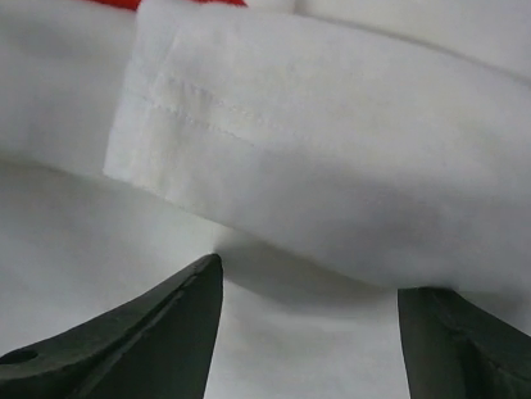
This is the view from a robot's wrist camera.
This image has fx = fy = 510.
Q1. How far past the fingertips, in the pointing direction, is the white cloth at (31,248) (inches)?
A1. The white cloth at (31,248) is 0.4 in ahead.

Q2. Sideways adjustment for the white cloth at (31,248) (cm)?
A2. Probably 8.9 cm to the left.

